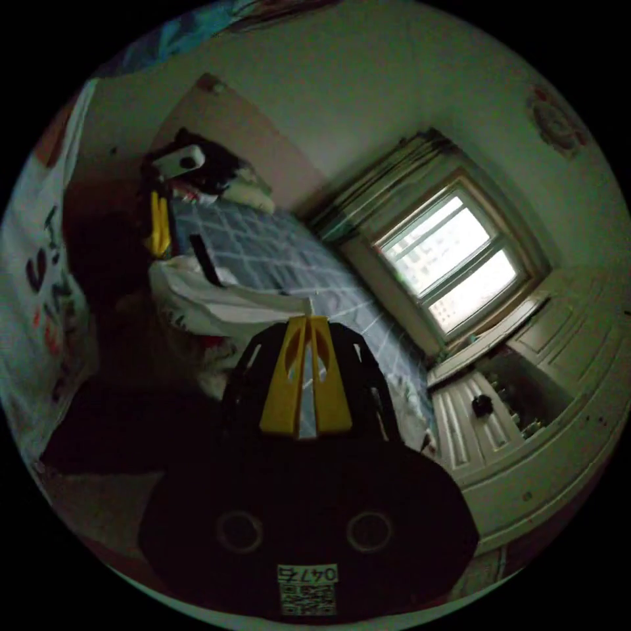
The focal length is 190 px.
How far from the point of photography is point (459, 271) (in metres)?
1.797

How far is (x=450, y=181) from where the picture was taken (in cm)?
144.9

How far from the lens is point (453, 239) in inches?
69.46

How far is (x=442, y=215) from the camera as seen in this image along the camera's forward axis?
1.740m

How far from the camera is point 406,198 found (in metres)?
1.798

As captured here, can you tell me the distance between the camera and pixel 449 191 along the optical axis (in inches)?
60.43

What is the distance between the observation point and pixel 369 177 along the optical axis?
5.804 feet

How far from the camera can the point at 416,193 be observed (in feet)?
5.624

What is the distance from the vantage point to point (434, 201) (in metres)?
1.671
